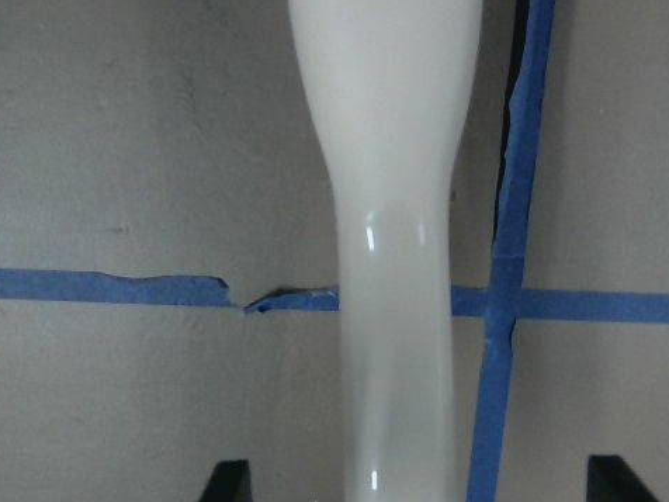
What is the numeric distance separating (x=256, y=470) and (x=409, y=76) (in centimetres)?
15.2

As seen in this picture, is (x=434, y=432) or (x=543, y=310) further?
(x=543, y=310)

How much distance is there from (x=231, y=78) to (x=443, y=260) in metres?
0.086

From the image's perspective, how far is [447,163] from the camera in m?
0.128

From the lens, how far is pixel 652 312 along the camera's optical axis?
0.196 metres

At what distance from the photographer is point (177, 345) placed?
0.208 metres

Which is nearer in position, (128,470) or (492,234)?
(492,234)

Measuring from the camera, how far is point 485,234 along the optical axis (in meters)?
0.190

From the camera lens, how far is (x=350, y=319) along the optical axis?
0.429 ft

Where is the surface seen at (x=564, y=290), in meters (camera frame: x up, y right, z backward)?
(-0.012, 0.070, -0.195)

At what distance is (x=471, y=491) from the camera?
0.725ft

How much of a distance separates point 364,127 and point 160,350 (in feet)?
0.386

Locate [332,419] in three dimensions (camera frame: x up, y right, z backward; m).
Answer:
(-0.055, -0.001, -0.214)

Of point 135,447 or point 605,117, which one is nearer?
point 605,117

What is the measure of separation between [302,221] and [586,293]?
89 millimetres

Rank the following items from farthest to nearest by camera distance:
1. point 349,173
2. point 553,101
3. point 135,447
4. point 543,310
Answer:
1. point 135,447
2. point 543,310
3. point 553,101
4. point 349,173

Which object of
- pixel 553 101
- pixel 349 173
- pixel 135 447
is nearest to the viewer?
pixel 349 173

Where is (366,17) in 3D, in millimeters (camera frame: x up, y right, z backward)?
(43, 6, -120)

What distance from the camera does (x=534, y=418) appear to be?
210 mm

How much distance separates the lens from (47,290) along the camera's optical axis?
20.4 cm

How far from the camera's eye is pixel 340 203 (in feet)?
0.427

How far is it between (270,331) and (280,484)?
58 mm

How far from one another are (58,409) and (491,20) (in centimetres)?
18.0
